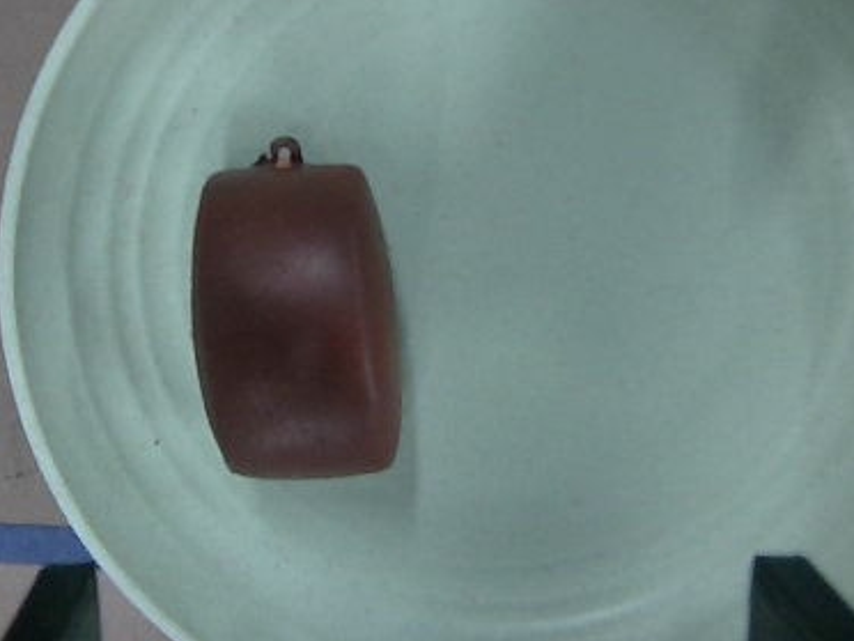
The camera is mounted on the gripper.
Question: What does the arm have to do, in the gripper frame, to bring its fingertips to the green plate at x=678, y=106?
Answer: 57 millimeters to the right; 71 millimeters up; 62 millimeters forward

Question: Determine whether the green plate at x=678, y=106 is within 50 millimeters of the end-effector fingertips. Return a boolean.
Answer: False

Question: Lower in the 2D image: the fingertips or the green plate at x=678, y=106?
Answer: The fingertips

